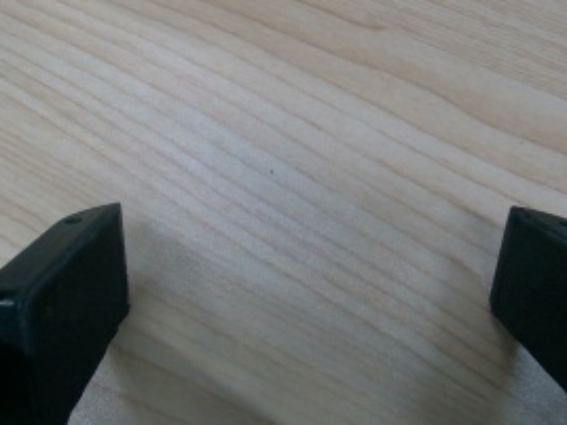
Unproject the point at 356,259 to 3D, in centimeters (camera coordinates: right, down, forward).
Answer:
(1.7, 1.1, 10.6)

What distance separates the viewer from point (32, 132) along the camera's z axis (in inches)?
4.70

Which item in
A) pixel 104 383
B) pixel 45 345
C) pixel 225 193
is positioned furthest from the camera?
pixel 225 193

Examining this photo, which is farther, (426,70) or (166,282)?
(426,70)

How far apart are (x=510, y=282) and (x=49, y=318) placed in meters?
0.077

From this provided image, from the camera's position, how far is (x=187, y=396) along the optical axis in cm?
9.1

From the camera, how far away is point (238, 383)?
93mm

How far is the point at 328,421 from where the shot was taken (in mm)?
90

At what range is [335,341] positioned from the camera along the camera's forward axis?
97mm

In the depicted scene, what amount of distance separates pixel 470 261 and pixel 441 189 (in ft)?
0.063

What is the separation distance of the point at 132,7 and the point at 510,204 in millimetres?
124

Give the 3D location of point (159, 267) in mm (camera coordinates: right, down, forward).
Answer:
(-28, 12, 103)

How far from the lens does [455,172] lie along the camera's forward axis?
0.387ft

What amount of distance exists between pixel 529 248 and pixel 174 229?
7.3 cm

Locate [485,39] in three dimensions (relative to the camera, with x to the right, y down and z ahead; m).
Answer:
(0.060, -0.052, 0.140)

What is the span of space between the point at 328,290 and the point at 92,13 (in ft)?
0.370

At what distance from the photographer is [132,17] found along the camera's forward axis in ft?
0.460

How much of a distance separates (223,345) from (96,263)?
0.113 feet

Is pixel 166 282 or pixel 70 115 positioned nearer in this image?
pixel 166 282

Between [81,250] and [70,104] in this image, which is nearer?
[81,250]

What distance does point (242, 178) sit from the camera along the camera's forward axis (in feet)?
0.376

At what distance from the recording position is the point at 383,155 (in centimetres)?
11.9

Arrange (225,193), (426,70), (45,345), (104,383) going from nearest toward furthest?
(45,345) → (104,383) → (225,193) → (426,70)
